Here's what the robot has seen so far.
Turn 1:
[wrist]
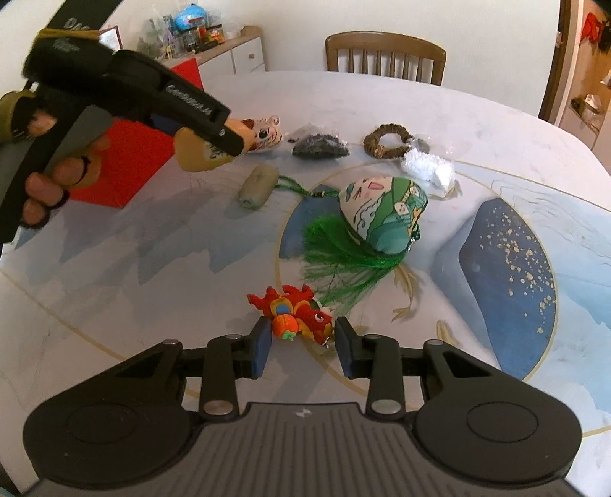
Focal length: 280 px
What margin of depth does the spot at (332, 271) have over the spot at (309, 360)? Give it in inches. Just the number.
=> 1.5
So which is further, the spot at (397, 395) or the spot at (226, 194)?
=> spot at (226, 194)
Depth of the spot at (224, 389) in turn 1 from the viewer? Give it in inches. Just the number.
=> 2.5
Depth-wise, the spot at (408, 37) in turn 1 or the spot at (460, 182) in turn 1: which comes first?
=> spot at (460, 182) in turn 1
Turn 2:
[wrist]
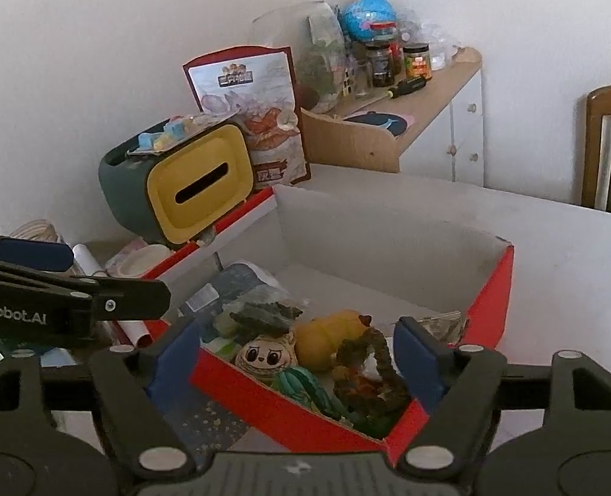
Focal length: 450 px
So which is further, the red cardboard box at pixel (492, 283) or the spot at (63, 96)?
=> spot at (63, 96)
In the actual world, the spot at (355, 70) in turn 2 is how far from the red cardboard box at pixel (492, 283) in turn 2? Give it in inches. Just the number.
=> 30.3
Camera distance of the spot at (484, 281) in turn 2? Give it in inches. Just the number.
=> 15.3
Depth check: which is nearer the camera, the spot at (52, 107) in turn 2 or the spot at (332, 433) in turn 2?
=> spot at (332, 433) in turn 2
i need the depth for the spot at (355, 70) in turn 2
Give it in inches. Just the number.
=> 37.9
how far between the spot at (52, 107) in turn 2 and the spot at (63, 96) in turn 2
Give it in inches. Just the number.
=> 1.0
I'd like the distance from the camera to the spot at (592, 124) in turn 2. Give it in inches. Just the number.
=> 34.6
